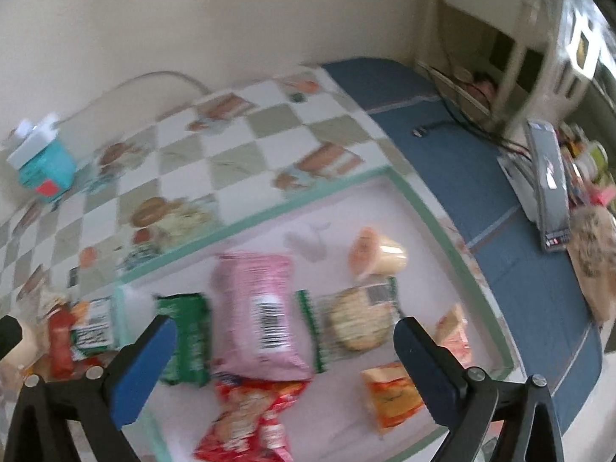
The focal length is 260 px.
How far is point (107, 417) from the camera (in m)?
0.045
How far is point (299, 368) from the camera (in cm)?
16.3
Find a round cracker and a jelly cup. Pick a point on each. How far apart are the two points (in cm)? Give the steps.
Round cracker: pixel (357, 323), depth: about 17.7 cm
Jelly cup: pixel (380, 260), depth: about 18.4 cm
Offset in the image plane: about 4.9 cm
Depth offset = 18.4 - 17.7 = 0.7 cm
Distance = sqrt(offset in the image plane^2 + depth offset^2) = sqrt(4.9^2 + 0.7^2) = 4.9 cm
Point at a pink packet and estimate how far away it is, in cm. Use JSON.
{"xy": [257, 310], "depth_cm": 17.0}
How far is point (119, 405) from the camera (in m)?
0.056
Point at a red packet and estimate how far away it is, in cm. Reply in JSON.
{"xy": [252, 421], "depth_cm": 13.3}
